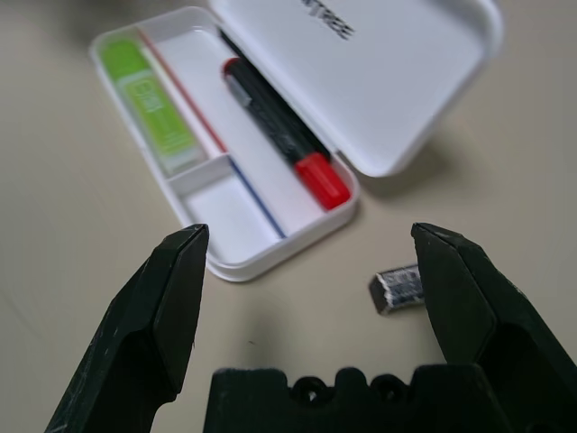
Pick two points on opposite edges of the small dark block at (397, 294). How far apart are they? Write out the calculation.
Actual size ≈ 1.8 cm
Opposite edges: (391, 269), (401, 308)
Size in pixels = √((401 − 391)² + (308 − 269)²) = 40 px
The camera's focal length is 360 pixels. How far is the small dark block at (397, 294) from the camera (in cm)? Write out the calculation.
Distance = focal length × actual size ÷ size in pixels = 360 × 1.8 ÷ 40 = 16.2 cm
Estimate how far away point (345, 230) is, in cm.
18.6
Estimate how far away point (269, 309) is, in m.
0.163
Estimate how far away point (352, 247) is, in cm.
18.1
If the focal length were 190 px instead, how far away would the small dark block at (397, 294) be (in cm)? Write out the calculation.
Distance = focal length × actual size ÷ size in pixels = 190 × 1.8 ÷ 40 = 8.6 cm
